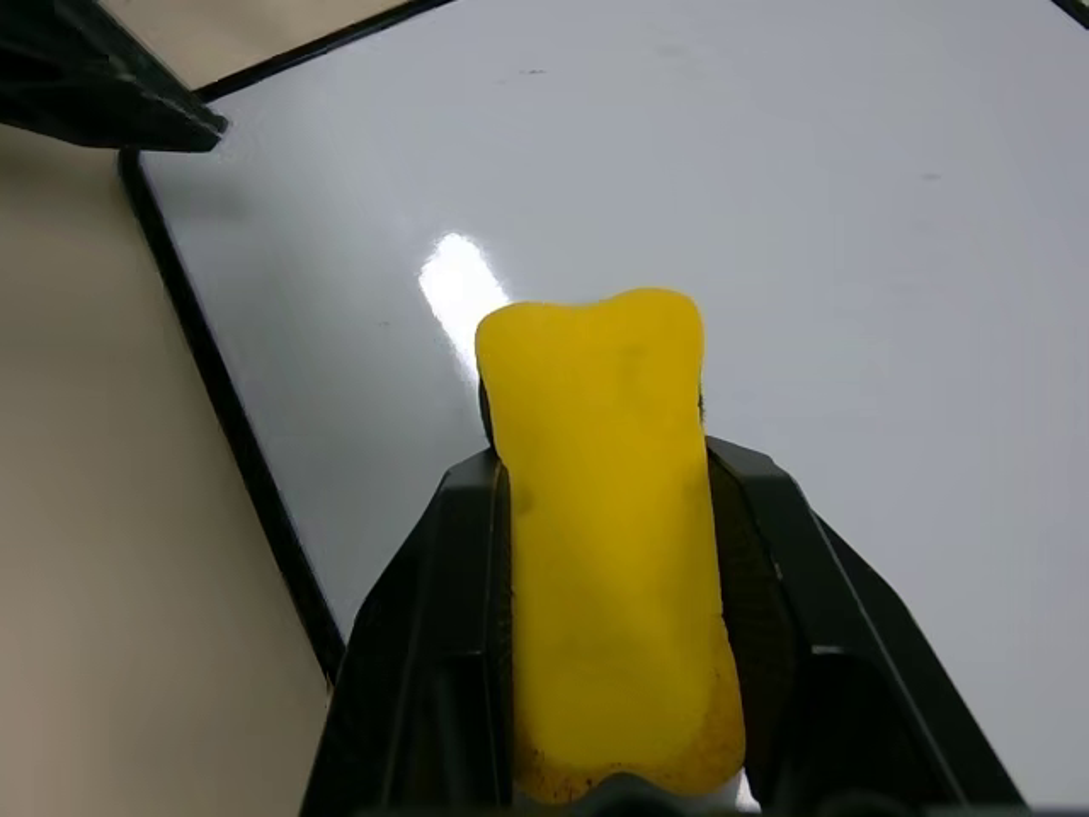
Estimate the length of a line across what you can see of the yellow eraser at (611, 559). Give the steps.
True size ≈ 6.2 cm
Edge pixels: (588, 305), (631, 771)
Apparent size = √((631 - 588)² + (771 - 305)²) = 468 px
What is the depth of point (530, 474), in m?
0.088
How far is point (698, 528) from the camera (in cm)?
8.3
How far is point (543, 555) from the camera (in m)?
0.083
